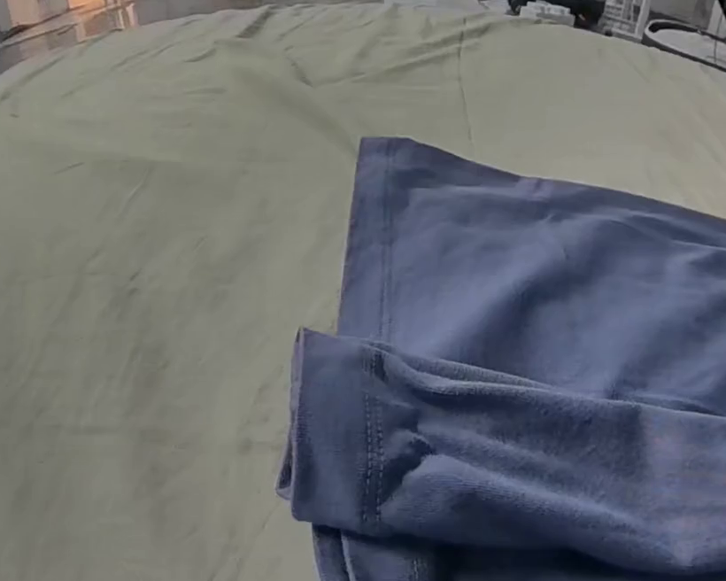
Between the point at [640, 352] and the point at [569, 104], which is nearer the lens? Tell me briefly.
The point at [640, 352].
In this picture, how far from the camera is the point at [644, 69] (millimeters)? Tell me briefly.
Roughly 573 mm.
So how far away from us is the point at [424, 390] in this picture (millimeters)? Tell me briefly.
That's 146 mm.
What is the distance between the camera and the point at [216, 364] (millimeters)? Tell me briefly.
It's 182 mm away.
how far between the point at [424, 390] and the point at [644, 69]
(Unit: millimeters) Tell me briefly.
Somewhere around 641 mm.
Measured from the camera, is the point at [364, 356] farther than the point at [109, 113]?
nope
